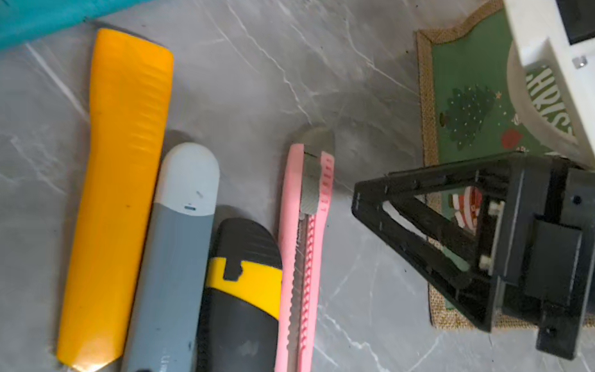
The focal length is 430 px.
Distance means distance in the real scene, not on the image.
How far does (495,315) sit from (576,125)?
0.262 feet

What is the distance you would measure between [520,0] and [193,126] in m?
0.174

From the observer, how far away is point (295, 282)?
0.825ft

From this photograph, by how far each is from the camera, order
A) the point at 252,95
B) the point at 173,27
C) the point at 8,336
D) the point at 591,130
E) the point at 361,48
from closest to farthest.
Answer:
the point at 591,130 < the point at 8,336 < the point at 173,27 < the point at 252,95 < the point at 361,48

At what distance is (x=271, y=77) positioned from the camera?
282 mm

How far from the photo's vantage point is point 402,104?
0.356m

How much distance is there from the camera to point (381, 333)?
0.291 m

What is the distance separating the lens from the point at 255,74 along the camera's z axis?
275mm

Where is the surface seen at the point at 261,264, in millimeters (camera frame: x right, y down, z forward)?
(-16, 37, 230)

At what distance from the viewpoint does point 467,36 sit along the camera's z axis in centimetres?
36.6

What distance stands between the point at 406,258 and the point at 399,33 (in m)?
0.249

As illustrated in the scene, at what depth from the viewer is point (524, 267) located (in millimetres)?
151

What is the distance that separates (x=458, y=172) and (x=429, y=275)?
0.044 metres

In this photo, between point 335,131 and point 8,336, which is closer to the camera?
point 8,336

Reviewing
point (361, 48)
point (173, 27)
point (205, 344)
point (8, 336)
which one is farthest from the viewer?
point (361, 48)

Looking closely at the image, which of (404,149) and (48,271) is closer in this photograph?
(48,271)

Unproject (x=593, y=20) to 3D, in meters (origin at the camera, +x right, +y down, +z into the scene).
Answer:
(0.121, -0.063, 0.154)

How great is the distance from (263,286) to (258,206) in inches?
1.87

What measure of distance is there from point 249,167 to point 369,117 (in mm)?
114

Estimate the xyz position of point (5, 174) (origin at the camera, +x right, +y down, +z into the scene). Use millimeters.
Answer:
(-114, -6, 196)

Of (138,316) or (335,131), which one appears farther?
(335,131)

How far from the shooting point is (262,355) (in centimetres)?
22.2

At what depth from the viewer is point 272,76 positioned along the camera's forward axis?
28.3 centimetres
